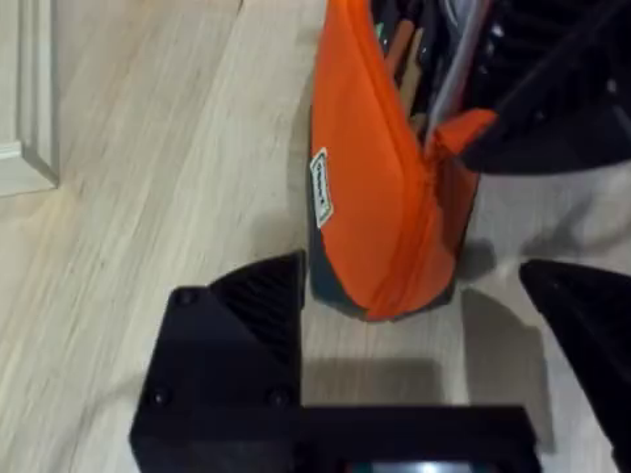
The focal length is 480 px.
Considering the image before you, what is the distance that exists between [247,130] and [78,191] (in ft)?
0.36

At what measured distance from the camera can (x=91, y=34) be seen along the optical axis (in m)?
0.33

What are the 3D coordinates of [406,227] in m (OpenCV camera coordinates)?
(0.037, -0.003, 0.196)

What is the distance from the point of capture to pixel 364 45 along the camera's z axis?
20.2 cm

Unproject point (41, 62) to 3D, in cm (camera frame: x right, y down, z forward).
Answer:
(-17.9, -11.4, 31.1)

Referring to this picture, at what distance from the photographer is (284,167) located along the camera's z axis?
301mm

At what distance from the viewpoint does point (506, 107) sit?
0.492 ft

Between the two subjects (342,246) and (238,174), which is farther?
(238,174)

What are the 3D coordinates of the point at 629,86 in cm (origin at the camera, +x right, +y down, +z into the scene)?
(7.2, -3.5, 11.3)

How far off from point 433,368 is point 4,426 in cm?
23.0

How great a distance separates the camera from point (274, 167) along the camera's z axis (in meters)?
0.30

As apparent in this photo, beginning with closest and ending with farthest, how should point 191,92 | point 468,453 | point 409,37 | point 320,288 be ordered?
point 468,453, point 320,288, point 409,37, point 191,92

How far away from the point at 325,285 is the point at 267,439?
16.0cm

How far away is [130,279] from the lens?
0.900 feet

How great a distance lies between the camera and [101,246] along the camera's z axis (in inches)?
11.03

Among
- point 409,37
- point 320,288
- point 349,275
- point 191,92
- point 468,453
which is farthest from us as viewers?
point 191,92

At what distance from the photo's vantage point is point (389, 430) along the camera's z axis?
103mm

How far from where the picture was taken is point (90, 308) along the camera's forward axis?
0.880ft

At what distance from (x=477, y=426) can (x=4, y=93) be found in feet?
1.07

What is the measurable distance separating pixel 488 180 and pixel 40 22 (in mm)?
314

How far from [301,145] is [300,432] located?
0.735 ft

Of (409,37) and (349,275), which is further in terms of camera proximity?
(409,37)

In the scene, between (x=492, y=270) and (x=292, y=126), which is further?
(x=292, y=126)
